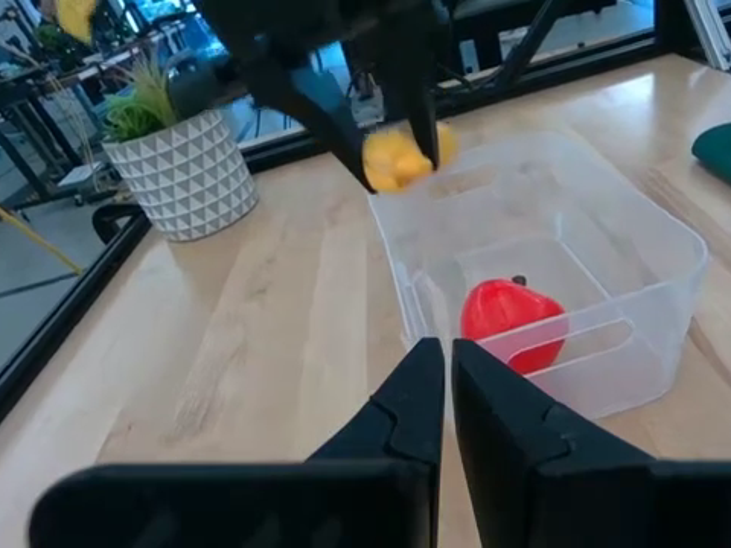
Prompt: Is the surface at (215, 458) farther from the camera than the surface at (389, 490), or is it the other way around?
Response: surface at (215, 458)

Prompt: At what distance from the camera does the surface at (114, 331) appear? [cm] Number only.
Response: 46.1

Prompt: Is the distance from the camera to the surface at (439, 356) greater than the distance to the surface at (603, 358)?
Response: No.

